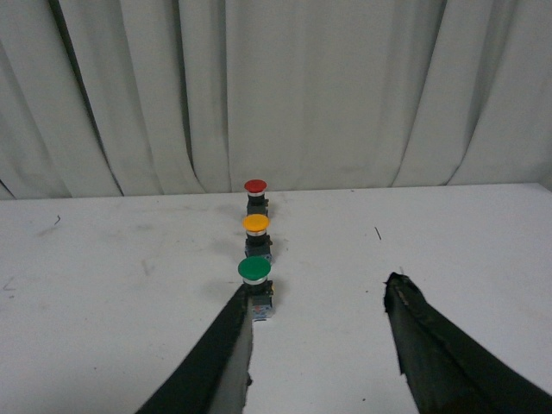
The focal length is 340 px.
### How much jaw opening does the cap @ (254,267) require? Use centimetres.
Roughly 3.6 centimetres

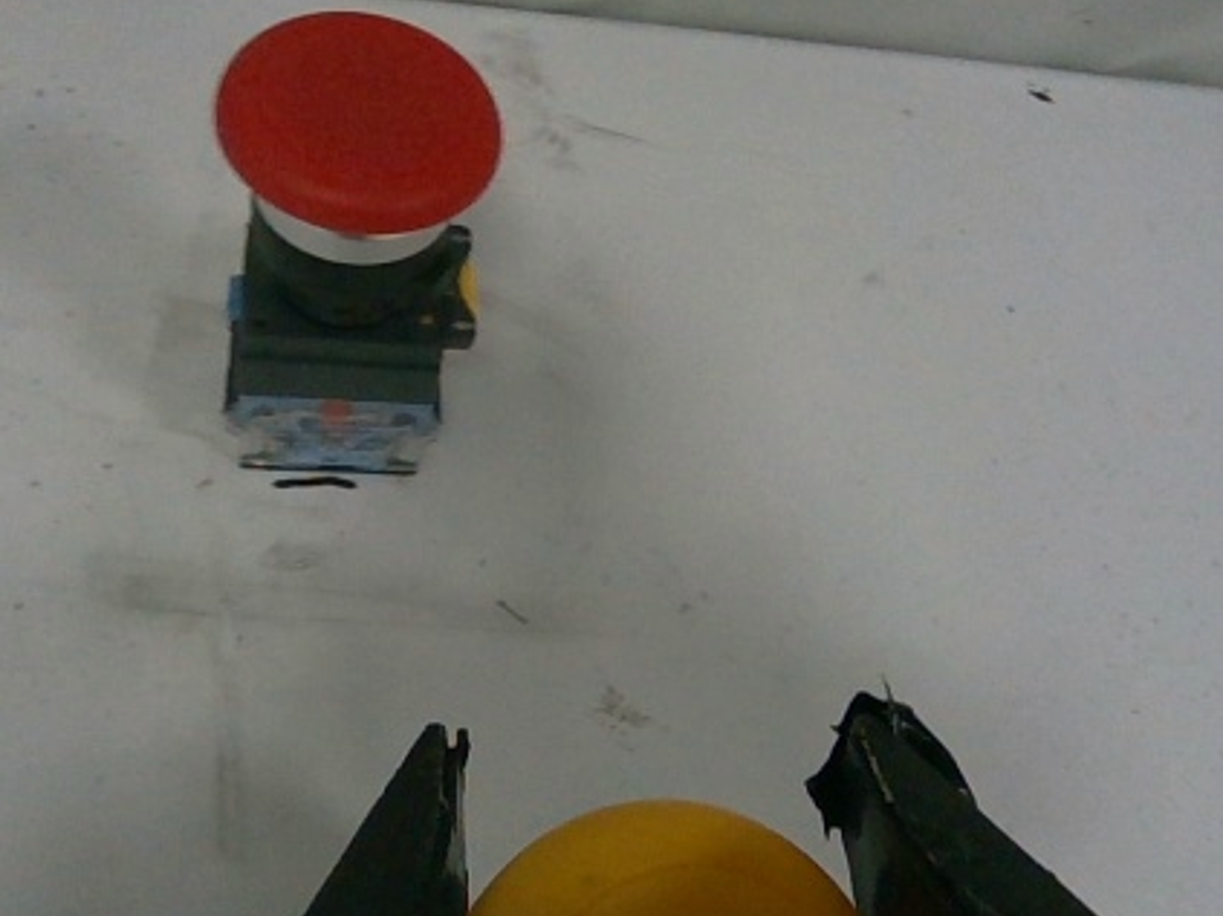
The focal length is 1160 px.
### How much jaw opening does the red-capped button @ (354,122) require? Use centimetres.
Roughly 3.7 centimetres

